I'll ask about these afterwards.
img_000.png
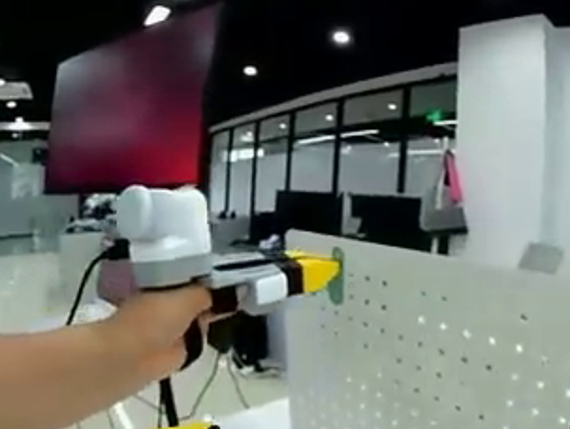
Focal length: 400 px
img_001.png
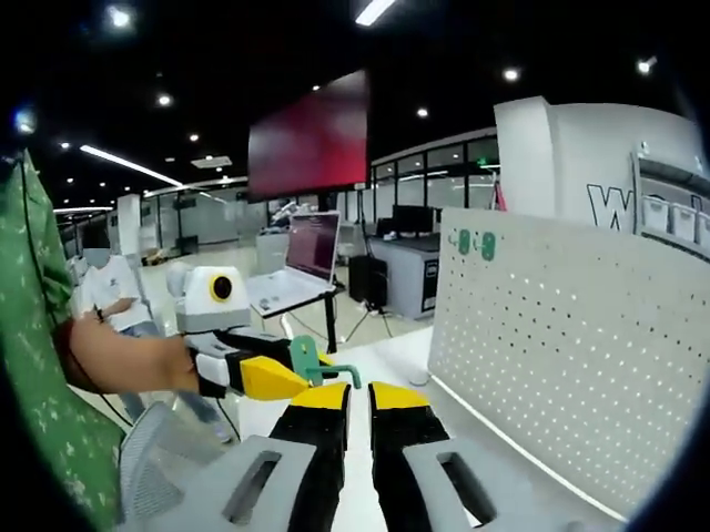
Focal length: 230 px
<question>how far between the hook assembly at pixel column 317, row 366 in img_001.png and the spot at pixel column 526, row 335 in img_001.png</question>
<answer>Straight-line distance, the hook assembly at pixel column 317, row 366 in img_001.png to the spot at pixel column 526, row 335 in img_001.png: 30 cm.</answer>
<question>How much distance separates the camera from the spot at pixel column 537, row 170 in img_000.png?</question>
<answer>The spot at pixel column 537, row 170 in img_000.png is at a depth of 212 cm.</answer>
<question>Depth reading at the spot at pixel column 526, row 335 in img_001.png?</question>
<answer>Seen from the camera, the spot at pixel column 526, row 335 in img_001.png lies at a depth of 27 cm.</answer>
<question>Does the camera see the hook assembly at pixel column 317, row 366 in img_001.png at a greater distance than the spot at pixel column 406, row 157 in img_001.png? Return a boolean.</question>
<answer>False</answer>
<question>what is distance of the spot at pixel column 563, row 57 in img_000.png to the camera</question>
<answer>Relative to the camera, the spot at pixel column 563, row 57 in img_000.png sits at a depth of 215 cm.</answer>
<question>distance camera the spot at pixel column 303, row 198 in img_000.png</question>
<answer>Judging by eye, the spot at pixel column 303, row 198 in img_000.png is 318 cm from the camera.</answer>
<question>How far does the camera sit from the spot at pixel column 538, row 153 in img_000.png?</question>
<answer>The camera sees the spot at pixel column 538, row 153 in img_000.png at a depth of 211 cm.</answer>
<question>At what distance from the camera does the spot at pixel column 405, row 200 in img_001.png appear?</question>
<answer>Along the camera's viewing axis, the spot at pixel column 405, row 200 in img_001.png is 490 cm out.</answer>
